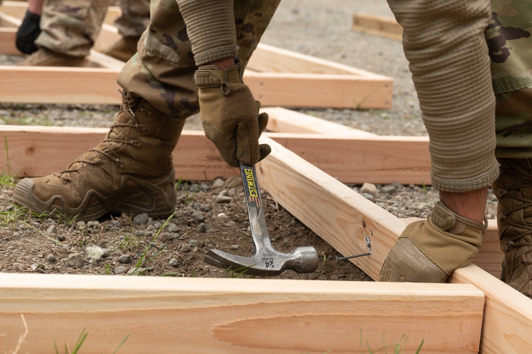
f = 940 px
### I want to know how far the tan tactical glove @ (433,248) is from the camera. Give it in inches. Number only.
53

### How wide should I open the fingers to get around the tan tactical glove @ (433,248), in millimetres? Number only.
88

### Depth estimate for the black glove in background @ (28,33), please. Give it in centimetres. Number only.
310

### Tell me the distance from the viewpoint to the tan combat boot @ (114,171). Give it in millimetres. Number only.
1740

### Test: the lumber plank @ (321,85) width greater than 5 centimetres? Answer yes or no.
yes

